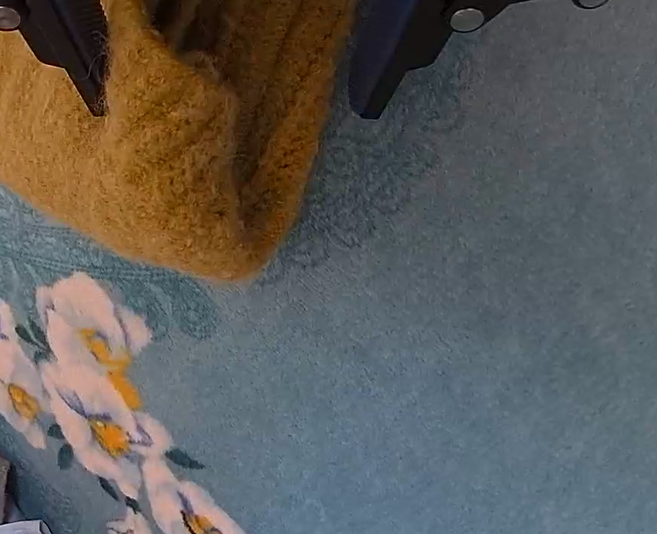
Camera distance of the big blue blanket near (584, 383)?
0.120m
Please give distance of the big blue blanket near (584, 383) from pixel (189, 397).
0.143m
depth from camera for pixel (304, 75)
0.125m
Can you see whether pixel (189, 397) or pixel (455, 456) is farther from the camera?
Pixel (189, 397)
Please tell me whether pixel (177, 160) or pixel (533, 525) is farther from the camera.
Pixel (533, 525)
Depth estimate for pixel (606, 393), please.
0.117m
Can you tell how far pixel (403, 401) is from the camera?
0.142m
